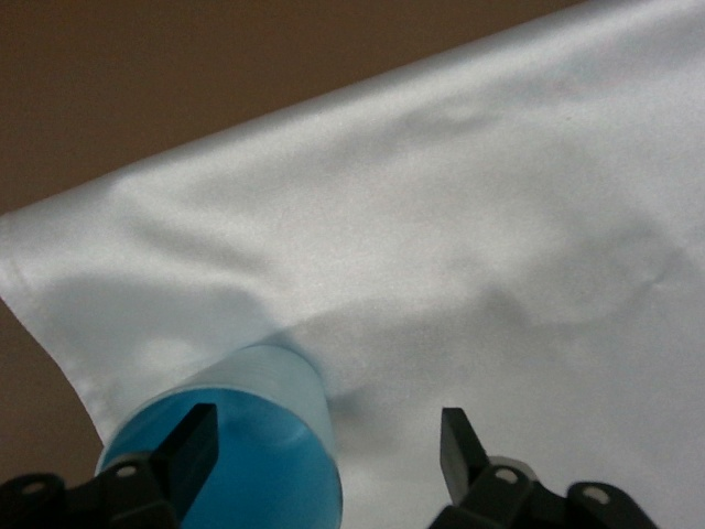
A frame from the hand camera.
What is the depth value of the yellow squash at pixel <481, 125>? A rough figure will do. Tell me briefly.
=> There isn't a yellow squash in this view.
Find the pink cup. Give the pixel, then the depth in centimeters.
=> I don't see a pink cup.
The blue cup at pixel <255, 464> is how far from the camera? A rough figure will do. Tell me briefly.
=> 20 cm.
